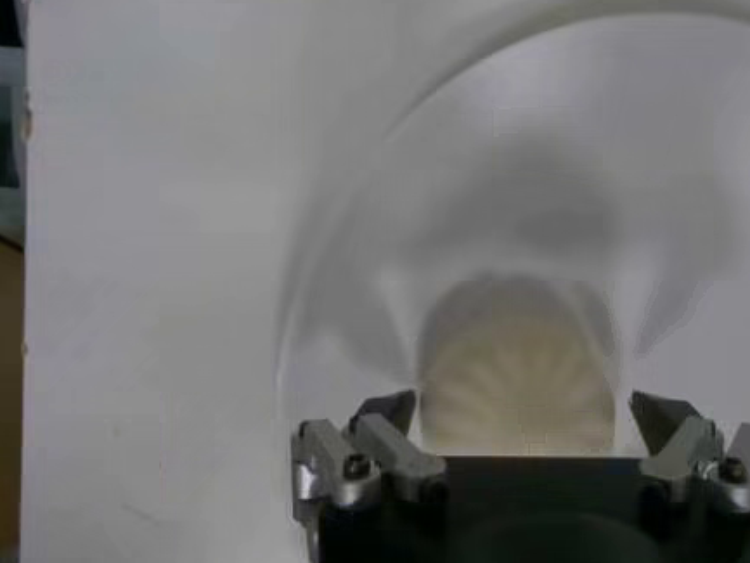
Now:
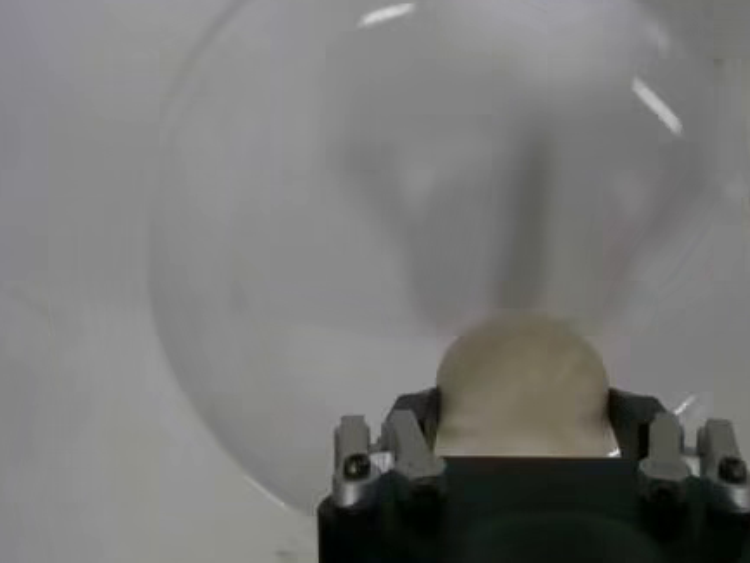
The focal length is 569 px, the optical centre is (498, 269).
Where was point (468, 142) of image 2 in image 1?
[653, 271]
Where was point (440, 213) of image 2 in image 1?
[623, 360]
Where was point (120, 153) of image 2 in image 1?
[236, 318]
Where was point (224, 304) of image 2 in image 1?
hidden
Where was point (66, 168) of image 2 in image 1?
[174, 343]
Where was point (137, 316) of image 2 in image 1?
[270, 513]
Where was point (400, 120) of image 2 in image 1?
[571, 251]
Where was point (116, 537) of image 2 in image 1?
out of view
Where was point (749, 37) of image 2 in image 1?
out of view
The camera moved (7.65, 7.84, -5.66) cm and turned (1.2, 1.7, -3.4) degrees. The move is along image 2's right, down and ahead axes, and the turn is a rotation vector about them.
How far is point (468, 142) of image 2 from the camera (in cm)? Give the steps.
Match in image 1: (653, 271)
Lens distortion: small
With the camera's turn undone = (653, 271) rotated by (-1.2, -1.7, 3.4) degrees = (634, 291)
Shift in x = 634 - 468 = 166 px
Pixels from centre = 634 - 498 = 136 px
Depth = (focal length * move right - pixels from centre * move ahead) / shift = (569 * 7.65 - 136 * (-5.66)) / 166 = (4352.85 - (-769.76)) / 166 = 5122.61 / 166 = 30.9 cm
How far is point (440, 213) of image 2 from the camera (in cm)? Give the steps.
Match in image 1: (623, 360)
Lens distortion: small
With the camera's turn undone = (623, 360) rotated by (-1.2, -1.7, 3.4) degrees = (600, 378)
Shift in y = 378 - 213 = 165 px
Pixels from centre = 378 - 269 = 109 px
Depth = (focal length * move down - pixels from centre * move ahead) / shift = (569 * 7.84 - 109 * (-5.66)) / 165 = (4460.96 - (-616.94)) / 165 = 5077.9 / 165 = 30.8 cm
